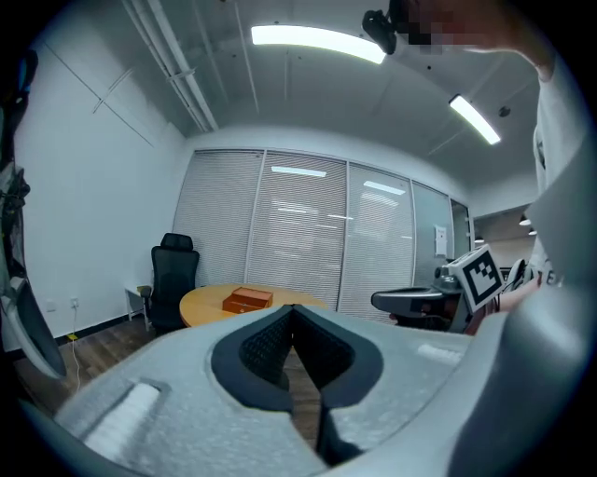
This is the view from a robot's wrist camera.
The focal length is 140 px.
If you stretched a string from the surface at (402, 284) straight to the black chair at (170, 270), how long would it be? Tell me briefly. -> The estimated distance from the black chair at (170, 270) to the surface at (402, 284) is 9 feet.
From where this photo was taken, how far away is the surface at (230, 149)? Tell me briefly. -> In camera coordinates, the surface at (230, 149) has a depth of 5 feet.
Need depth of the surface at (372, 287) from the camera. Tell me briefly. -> The distance from the camera to the surface at (372, 287) is 5 feet.
